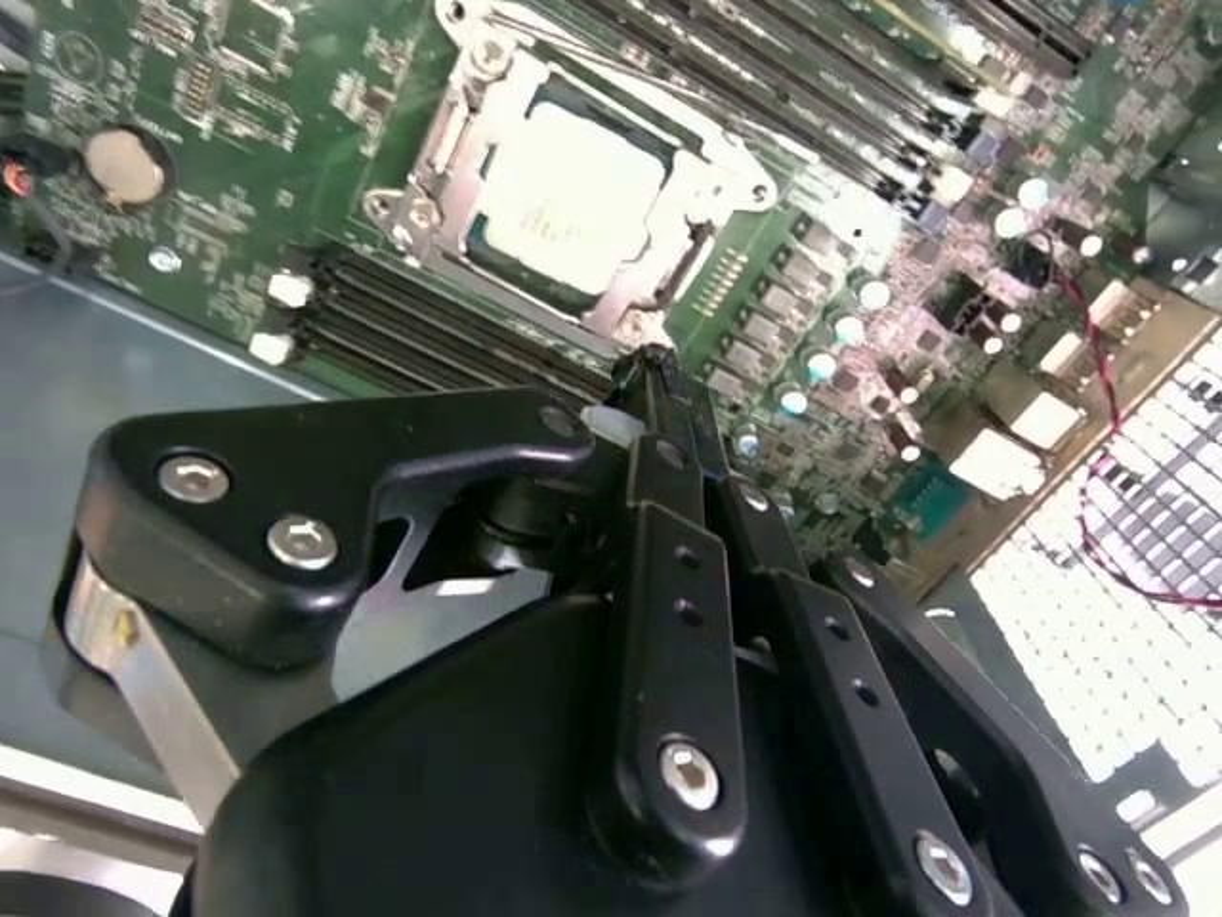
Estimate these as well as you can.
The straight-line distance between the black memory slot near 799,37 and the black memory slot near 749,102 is 19 millimetres.
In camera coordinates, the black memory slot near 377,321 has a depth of 236 millimetres.
